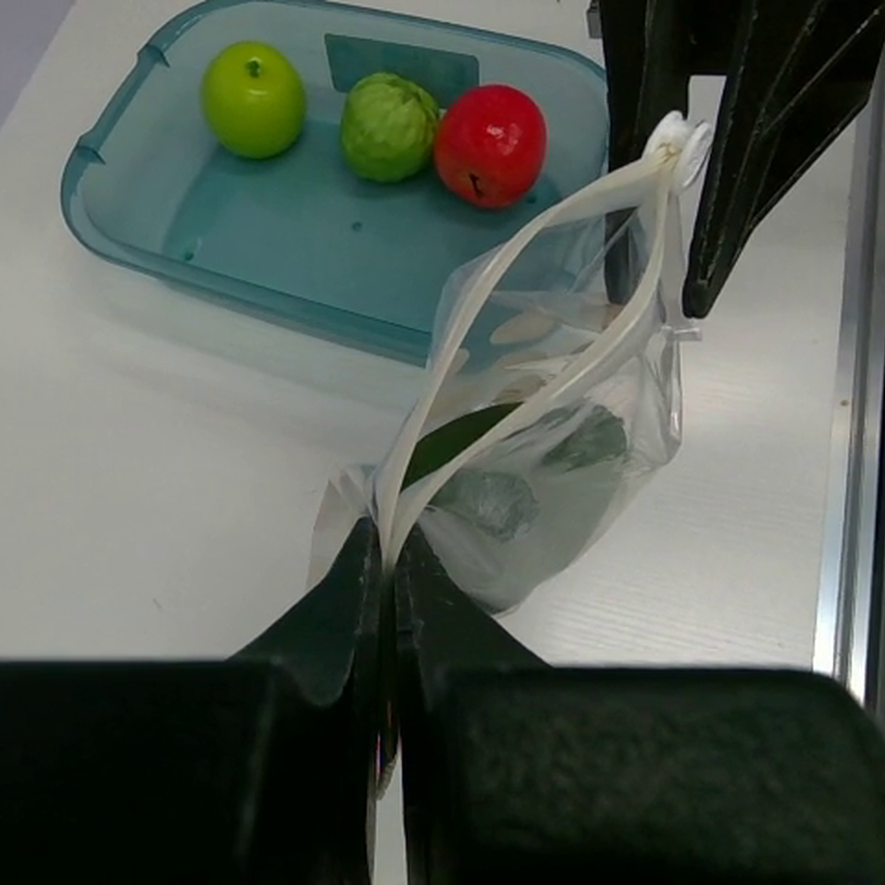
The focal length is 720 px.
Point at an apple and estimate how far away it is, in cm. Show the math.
Position in the image: (251, 91)
Endpoints: (212, 128), (295, 72)
Size in the image = sqrt((295 - 212)**2 + (128 - 72)**2) = 100 px
True size ~ 7.4 cm
Distance = focal length * true size / size in the image = 720 * 7.4 / 100 = 53.3 cm
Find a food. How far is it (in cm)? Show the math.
Position in the image: (391, 115)
Endpoints: (344, 117), (434, 141)
Size in the image = sqrt((434 - 344)**2 + (141 - 117)**2) = 93 px
True size ~ 6.6 cm
Distance = focal length * true size / size in the image = 720 * 6.6 / 93 = 51.1 cm
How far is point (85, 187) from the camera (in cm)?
49.4
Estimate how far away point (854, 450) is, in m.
0.447
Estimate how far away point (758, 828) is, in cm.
2.9
